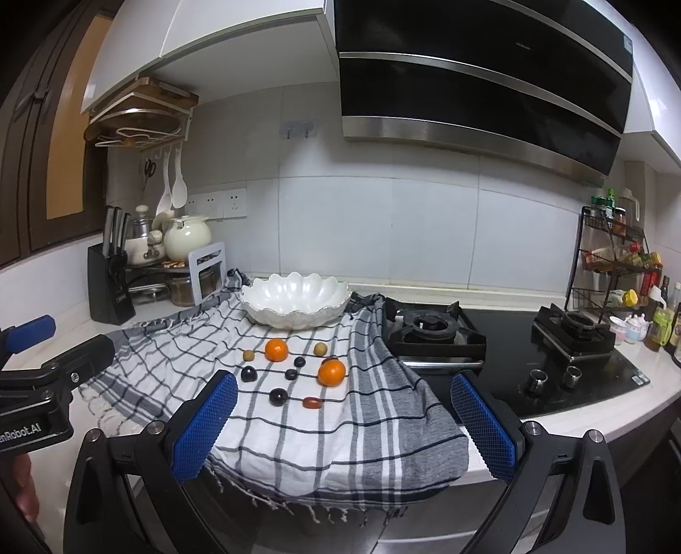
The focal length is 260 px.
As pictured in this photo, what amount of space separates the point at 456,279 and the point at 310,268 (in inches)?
17.86

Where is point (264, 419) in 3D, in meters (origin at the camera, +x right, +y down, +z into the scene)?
(-0.114, 0.180, 0.331)

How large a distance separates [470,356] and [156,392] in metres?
0.575

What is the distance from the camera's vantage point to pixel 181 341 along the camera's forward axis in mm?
502

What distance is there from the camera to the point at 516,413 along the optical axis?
1.053 feet

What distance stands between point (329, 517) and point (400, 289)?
628 millimetres

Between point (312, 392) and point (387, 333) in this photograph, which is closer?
point (312, 392)

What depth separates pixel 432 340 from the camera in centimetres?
48.7

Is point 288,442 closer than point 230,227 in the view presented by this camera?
Yes

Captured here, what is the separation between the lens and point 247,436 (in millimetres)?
294

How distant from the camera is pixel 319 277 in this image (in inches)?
30.37

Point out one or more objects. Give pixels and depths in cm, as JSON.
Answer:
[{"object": "hob", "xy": [553, 367], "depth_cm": 41.9}]

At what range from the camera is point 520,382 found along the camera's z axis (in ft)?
1.284

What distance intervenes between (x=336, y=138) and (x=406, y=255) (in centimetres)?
40.0

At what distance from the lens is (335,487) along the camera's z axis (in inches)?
10.08

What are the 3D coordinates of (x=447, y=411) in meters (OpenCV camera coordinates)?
(0.157, 0.180, 0.348)

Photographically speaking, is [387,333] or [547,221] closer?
[387,333]

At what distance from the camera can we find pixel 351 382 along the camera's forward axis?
15.74 inches
